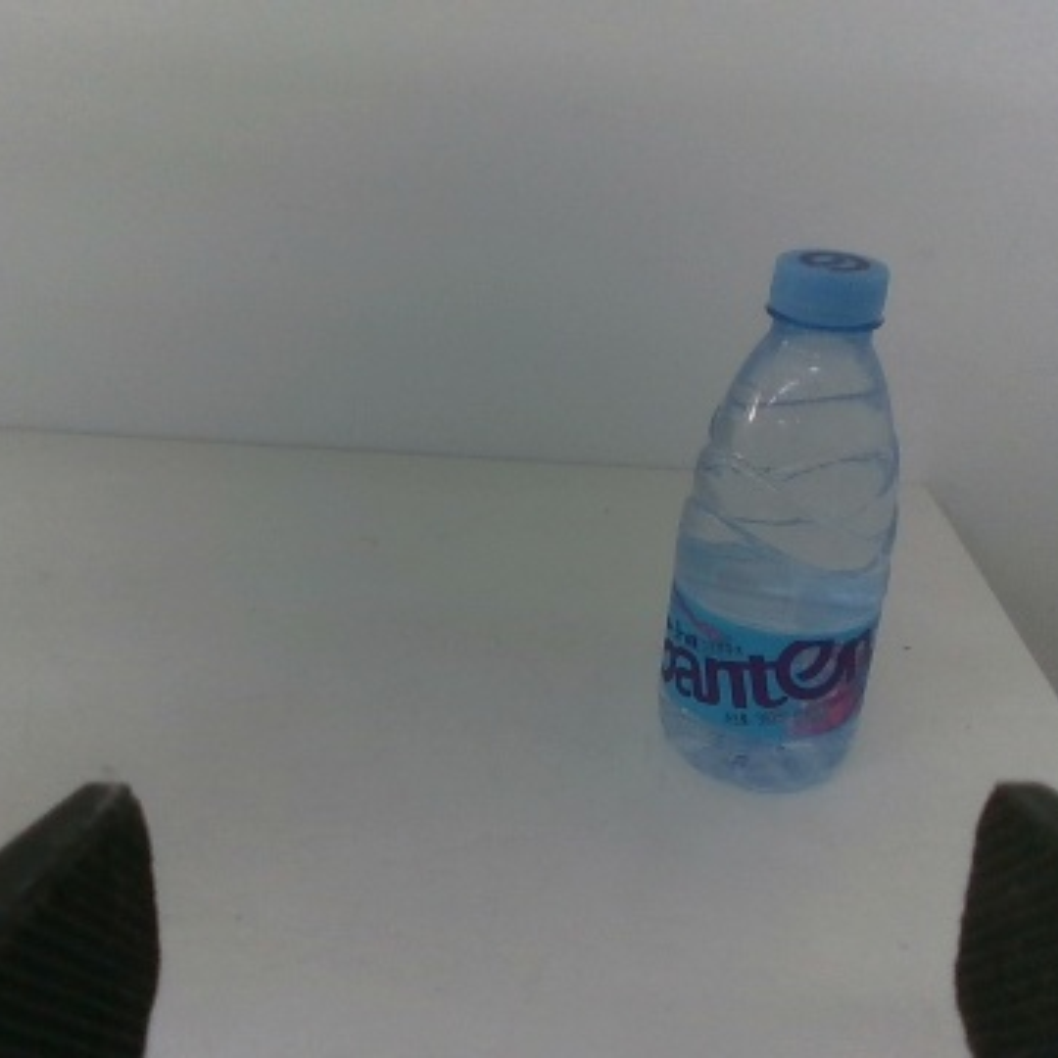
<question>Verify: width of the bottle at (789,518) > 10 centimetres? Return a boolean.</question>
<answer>False</answer>
